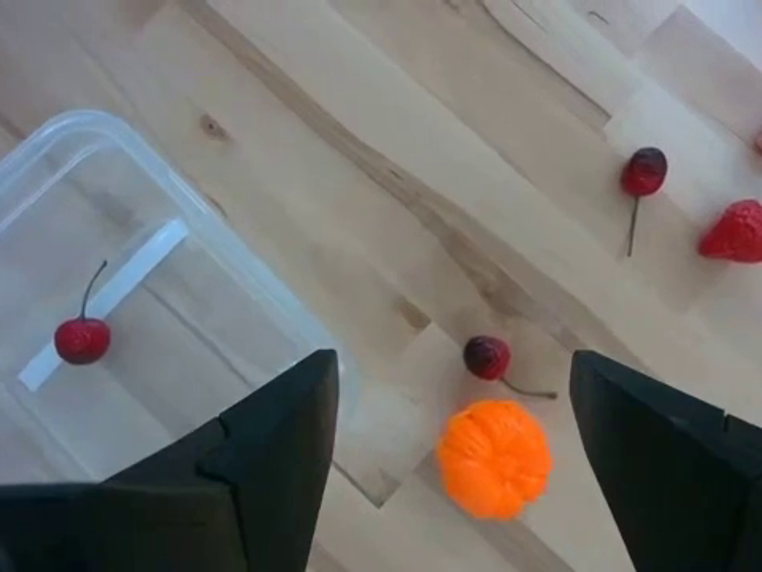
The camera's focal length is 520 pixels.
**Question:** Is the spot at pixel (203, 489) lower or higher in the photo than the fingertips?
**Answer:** In the photo, the spot at pixel (203, 489) appears lower than the fingertips.

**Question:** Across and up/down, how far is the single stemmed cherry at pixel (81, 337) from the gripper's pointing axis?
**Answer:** You'd move 6.7 inches to the left and 2.1 inches down.

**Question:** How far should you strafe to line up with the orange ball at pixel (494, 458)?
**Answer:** Probably 0.8 inches to the right.

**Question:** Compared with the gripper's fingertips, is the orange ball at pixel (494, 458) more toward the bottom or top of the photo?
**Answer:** The orange ball at pixel (494, 458) is closer to the bottom edge than the gripper's fingertips.

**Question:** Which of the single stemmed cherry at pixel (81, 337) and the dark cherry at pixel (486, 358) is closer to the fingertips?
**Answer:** Should be the dark cherry.

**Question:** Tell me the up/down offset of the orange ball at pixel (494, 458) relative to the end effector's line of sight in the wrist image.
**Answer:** It's 3.7 inches down.

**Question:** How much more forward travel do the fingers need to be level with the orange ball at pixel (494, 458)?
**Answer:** Looks like 3.5 inches.

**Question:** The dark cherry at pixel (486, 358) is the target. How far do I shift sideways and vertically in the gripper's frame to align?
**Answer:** Aligning the claw with the dark cherry at pixel (486, 358) in the gripper's own frame takes 0.8 inches to the right and 2.5 inches down.

